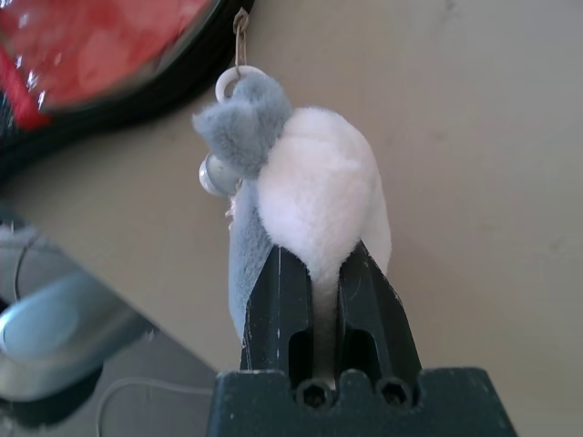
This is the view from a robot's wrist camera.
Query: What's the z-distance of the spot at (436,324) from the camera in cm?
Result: roughly 15.1 centimeters
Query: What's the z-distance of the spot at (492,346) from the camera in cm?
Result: roughly 14.6 centimeters
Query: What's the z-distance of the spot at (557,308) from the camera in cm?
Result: roughly 14.2 centimeters
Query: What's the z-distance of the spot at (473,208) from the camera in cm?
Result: roughly 15.3 centimeters
